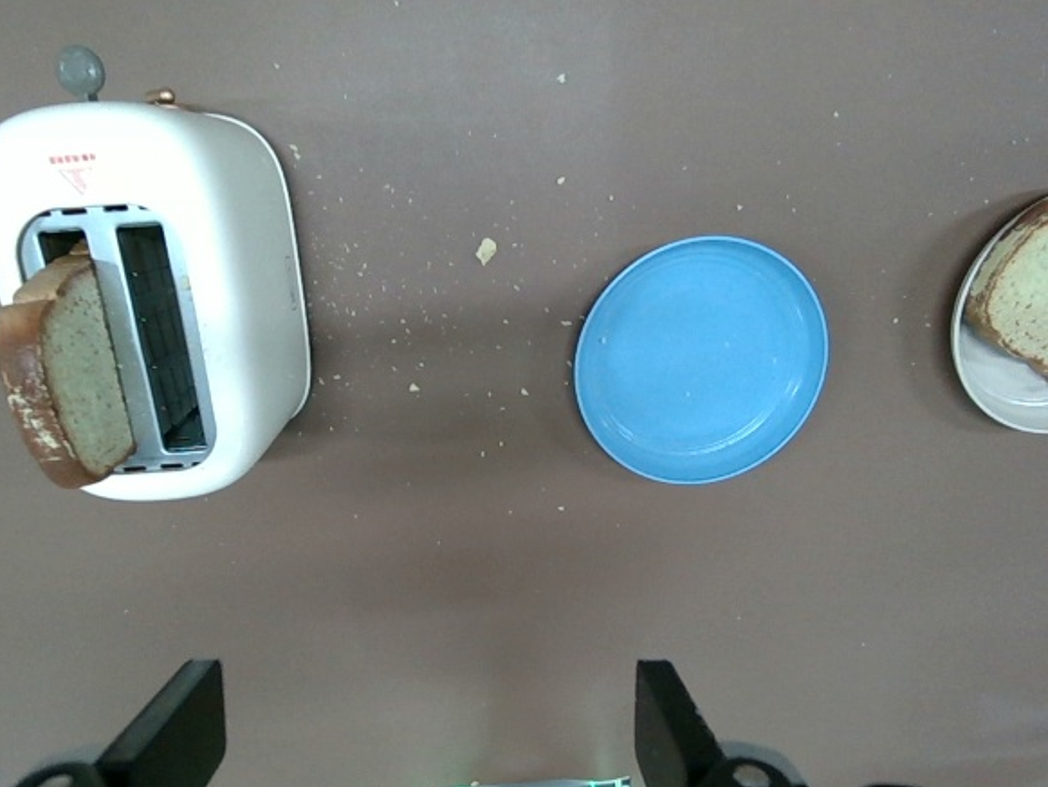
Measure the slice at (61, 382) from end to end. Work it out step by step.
Physical size ~ 10.6 cm
Endpoints: (36, 275), (85, 484)
Apparent size = sqrt((85 - 36)**2 + (484 - 275)**2) = 215 px
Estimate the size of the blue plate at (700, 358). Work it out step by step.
Physical size ~ 19.7 cm
Endpoints: (576, 360), (827, 360)
Apparent size = 827 - 576 = 251 px
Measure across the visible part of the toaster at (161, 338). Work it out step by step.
Physical size ~ 21.7 cm
Endpoints: (112, 101), (194, 495)
Apparent size = sqrt((194 - 112)**2 + (495 - 101)**2) = 402 px
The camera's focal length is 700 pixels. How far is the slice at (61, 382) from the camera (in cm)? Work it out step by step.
Depth = focal length * physical size / apparent size = 700 * 10.6 / 215 = 34.5 cm
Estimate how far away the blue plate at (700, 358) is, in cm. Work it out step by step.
Depth = focal length * physical size / apparent size = 700 * 19.7 / 251 = 54.9 cm
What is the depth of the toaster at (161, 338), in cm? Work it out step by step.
Depth = focal length * physical size / apparent size = 700 * 21.7 / 402 = 37.8 cm
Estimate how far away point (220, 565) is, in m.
0.613
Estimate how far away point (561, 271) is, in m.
0.538
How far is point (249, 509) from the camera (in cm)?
59.6
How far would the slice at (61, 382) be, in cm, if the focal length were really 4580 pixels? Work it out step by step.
Depth = focal length * physical size / apparent size = 4580 * 10.6 / 215 = 225.8 cm
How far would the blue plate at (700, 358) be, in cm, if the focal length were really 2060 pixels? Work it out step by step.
Depth = focal length * physical size / apparent size = 2060 * 19.7 / 251 = 161.7 cm
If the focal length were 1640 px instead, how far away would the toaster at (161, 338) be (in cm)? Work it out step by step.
Depth = focal length * physical size / apparent size = 1640 * 21.7 / 402 = 88.5 cm
